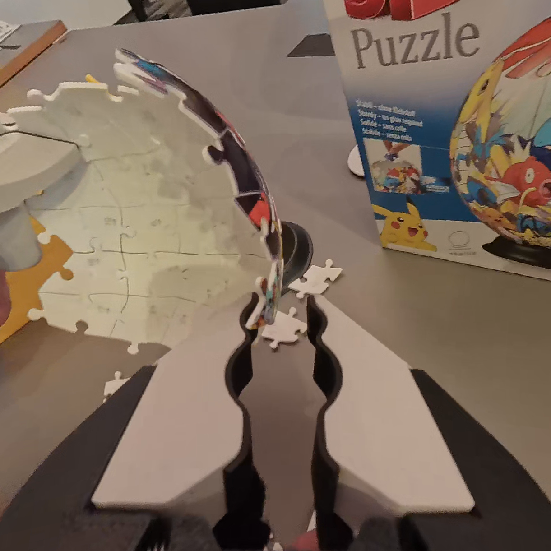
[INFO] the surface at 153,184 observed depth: 17.7 centimeters
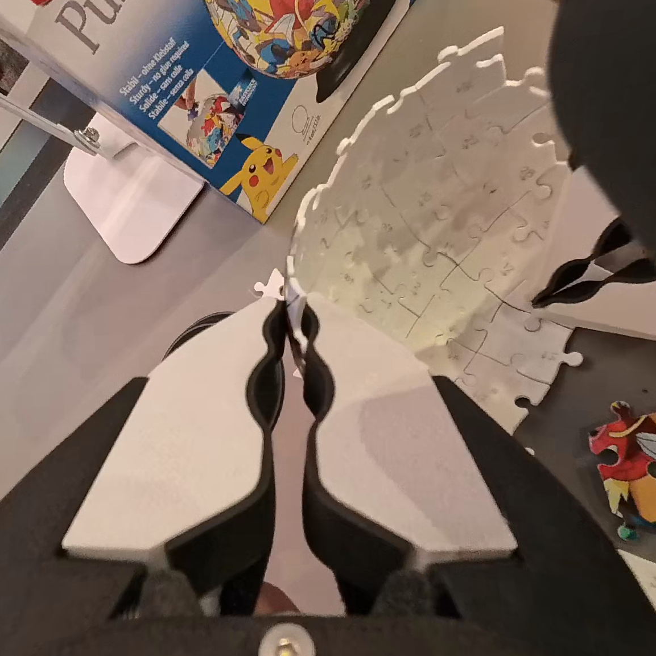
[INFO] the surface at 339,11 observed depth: 23.1 centimeters
